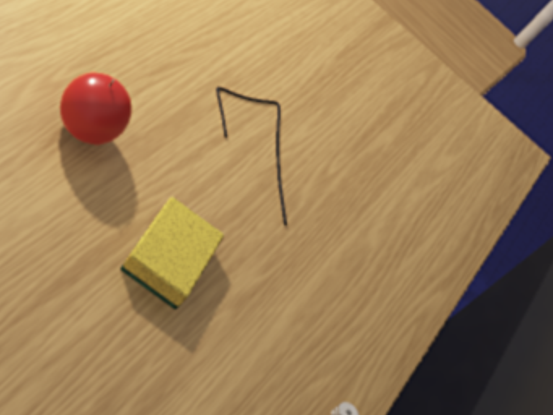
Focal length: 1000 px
Input: How much extra depth does pixel [375, 326] have over pixel [137, 247] (meters)? Return JSON.
Output: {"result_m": 0.155}
Input: How much extra depth does pixel [471, 389] have over the sponge at [172, 253] (meters)? Return JSON.
Output: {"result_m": 0.297}
Input: Estimate, in the real 3D scene, the distance from the sponge at [172, 253] to pixel [137, 247]. Give it in meters. Return JSON.
Output: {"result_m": 0.038}
Input: I want to know how far pixel [122, 347] is from the camera. Give it in meters. Return JSON.
Output: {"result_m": 0.908}
Input: depth from camera for pixel [323, 389]
Give it in meters. Return JSON.
Output: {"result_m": 1.013}
Input: distance from camera to pixel [112, 140] (meters)? Return JSON.
Output: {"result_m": 1.031}
Input: At what distance from the camera does pixel [2, 146] appear (meters)? Return JSON.
Output: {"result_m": 0.977}
Input: Not the pixel distance, the real one: how far is pixel [122, 347] from pixel [375, 326] (meters)? Return JSON.
Output: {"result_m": 0.321}
